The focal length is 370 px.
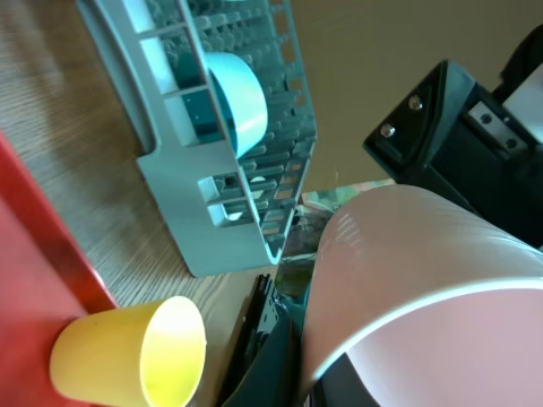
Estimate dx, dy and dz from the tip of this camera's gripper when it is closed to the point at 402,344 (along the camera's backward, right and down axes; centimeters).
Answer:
(-2.4, 3.6, 1.3)

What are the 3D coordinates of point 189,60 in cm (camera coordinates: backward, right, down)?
(-33.4, -7.2, -12.7)

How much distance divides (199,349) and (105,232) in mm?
133

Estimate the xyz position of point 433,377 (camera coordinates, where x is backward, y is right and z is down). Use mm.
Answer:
(-111, 51, 55)

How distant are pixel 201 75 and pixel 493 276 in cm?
31.3

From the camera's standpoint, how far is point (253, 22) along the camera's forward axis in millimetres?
689

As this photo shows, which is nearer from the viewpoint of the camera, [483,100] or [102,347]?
[483,100]

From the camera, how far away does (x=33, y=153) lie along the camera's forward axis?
27.9 centimetres

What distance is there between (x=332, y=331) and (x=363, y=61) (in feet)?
2.72

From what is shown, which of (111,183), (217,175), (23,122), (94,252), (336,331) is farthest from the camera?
(217,175)

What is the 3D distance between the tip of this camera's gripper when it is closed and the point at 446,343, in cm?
5.2

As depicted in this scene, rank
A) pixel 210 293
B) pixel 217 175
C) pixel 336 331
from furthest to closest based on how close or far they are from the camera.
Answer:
1. pixel 210 293
2. pixel 217 175
3. pixel 336 331

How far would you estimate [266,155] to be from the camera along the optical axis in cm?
66.9

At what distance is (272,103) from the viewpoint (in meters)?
0.74

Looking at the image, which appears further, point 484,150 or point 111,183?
point 111,183

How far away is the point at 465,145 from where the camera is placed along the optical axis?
191 mm

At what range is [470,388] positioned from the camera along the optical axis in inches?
4.09

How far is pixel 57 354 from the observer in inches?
10.25

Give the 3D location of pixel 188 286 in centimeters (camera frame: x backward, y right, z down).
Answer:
(-44.3, -9.7, 9.8)

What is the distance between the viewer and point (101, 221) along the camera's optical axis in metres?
0.33

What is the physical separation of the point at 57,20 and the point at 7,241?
0.609 feet

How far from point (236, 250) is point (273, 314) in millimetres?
223

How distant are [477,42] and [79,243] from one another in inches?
32.50

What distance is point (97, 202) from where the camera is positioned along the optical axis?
33.0cm

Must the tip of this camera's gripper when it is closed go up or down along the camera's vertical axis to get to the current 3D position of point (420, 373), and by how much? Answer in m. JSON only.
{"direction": "down", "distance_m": 0.021}

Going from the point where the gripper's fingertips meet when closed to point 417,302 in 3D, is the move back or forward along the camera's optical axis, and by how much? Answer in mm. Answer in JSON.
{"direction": "back", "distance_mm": 35}

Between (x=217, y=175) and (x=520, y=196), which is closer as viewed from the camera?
(x=520, y=196)
